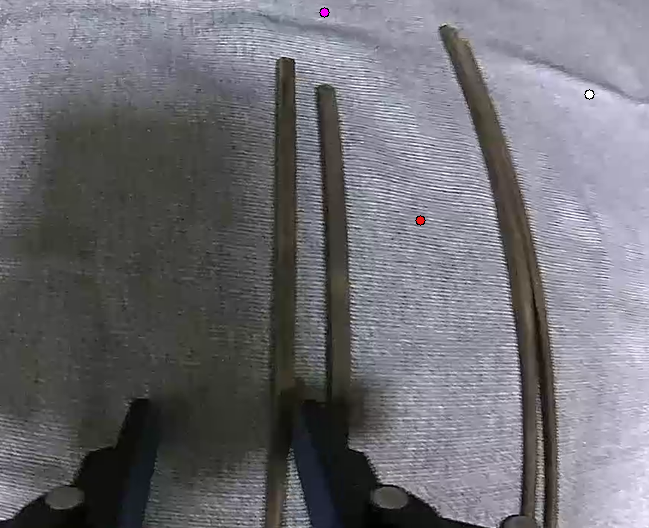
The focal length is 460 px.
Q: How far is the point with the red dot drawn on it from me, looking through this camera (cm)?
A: 16.4
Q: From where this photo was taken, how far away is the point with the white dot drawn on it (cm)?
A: 22.7
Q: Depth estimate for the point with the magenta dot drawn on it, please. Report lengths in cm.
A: 18.4
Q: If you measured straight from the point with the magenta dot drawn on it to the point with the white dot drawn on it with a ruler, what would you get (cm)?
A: 16.5
